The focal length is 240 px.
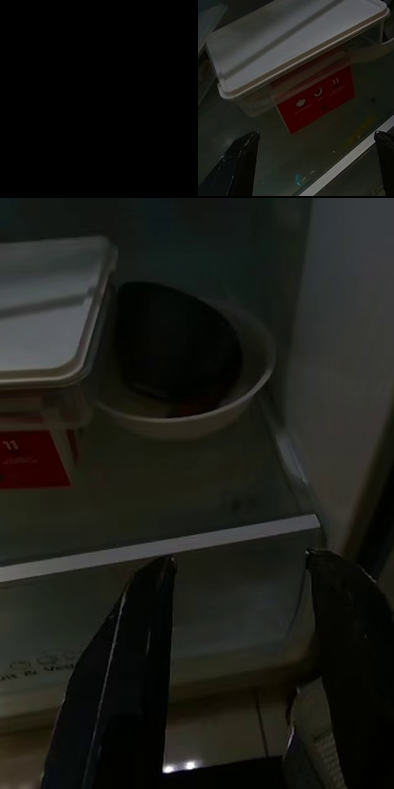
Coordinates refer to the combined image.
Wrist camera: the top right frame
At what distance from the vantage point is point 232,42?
12.09 inches

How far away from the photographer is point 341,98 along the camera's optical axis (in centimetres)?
33.6

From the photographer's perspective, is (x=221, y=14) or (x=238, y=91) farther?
(x=221, y=14)

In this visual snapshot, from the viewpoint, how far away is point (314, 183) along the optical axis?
0.272 metres

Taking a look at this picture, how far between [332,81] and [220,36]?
6.35 inches

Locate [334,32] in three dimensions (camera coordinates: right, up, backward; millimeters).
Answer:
(42, 71, -264)

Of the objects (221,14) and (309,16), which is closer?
(309,16)

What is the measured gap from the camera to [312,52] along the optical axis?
25.2 cm

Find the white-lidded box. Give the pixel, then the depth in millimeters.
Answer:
(291, 42), 270 millimeters

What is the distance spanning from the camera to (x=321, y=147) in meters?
0.347

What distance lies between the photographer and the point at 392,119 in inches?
12.11

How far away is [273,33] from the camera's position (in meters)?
0.292

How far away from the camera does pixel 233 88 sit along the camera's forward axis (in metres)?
0.243

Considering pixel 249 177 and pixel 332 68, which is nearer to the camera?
pixel 249 177

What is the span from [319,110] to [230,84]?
12.9cm

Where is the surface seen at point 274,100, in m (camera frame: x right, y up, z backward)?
(-0.024, -0.003, -0.272)

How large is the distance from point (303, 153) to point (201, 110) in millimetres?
223

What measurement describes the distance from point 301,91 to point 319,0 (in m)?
0.127
